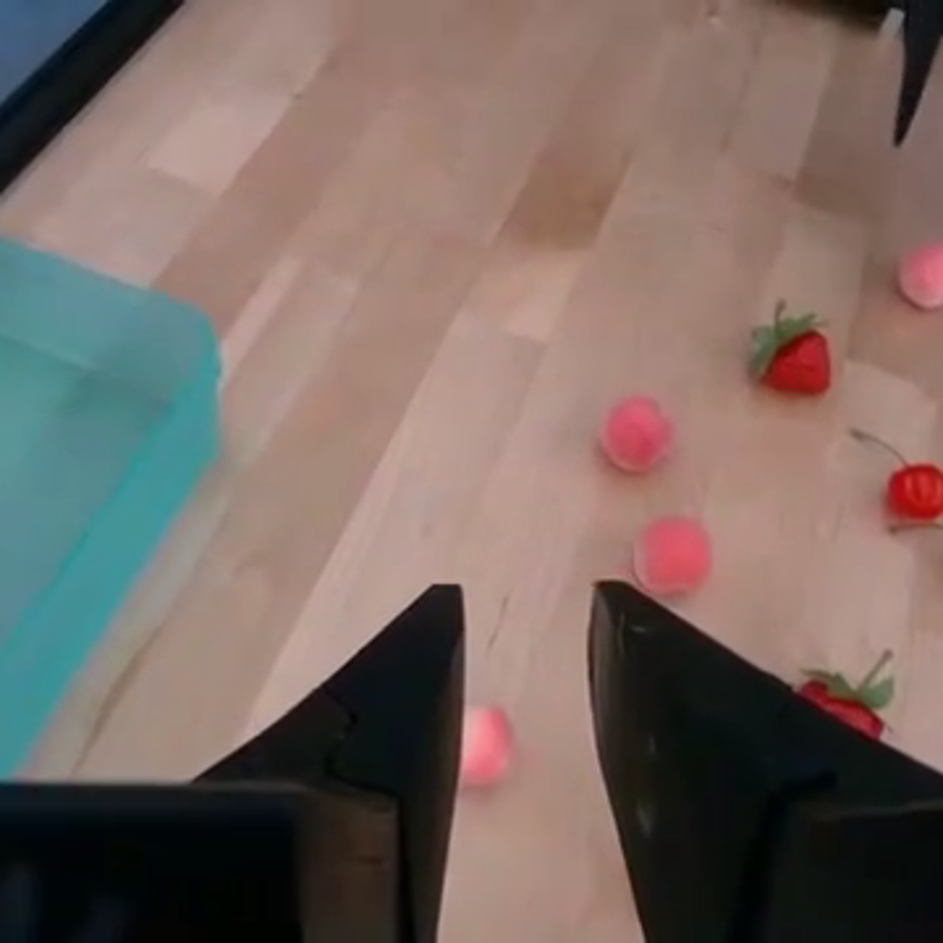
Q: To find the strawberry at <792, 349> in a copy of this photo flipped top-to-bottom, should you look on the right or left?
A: Right
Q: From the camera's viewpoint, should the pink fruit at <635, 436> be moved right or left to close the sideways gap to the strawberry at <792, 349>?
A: Right
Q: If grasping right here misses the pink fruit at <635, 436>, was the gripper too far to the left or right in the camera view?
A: Left
